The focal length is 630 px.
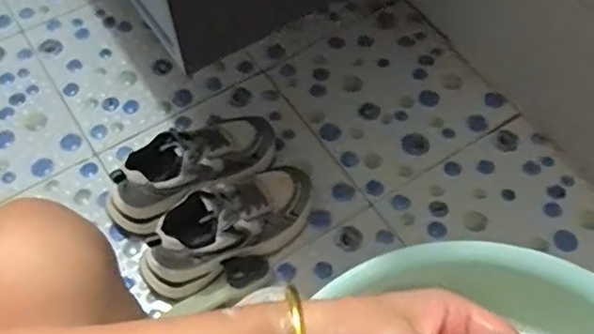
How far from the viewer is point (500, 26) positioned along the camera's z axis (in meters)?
1.07

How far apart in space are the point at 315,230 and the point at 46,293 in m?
0.60

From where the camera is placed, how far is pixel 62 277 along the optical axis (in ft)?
1.08

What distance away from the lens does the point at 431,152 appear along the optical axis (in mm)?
959

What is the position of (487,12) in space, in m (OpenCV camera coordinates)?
(0.325, -0.264, 1.081)

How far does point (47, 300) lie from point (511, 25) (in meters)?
0.94

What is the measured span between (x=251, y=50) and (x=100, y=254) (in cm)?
71.0

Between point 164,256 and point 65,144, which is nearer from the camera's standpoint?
point 164,256

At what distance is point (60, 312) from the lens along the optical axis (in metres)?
0.32

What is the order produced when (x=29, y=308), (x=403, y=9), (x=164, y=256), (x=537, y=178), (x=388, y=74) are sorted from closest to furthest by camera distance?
(x=29, y=308), (x=164, y=256), (x=537, y=178), (x=388, y=74), (x=403, y=9)

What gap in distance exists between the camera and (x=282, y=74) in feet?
3.35

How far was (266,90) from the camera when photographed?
101.0 centimetres

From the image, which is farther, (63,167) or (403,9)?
(403,9)

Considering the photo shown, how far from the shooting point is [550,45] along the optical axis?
3.255 ft

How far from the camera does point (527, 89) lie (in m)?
1.02

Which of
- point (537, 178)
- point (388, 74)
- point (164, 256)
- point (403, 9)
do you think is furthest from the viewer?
point (403, 9)

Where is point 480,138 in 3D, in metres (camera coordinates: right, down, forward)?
(0.281, -0.044, 0.971)

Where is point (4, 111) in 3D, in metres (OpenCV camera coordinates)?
(-0.464, -0.089, 1.004)

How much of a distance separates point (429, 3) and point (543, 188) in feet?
1.29

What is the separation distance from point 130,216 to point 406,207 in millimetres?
390

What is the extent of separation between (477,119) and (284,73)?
31.4 cm

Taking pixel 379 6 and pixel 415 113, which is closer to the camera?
pixel 415 113

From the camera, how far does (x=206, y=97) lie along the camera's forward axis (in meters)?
1.01
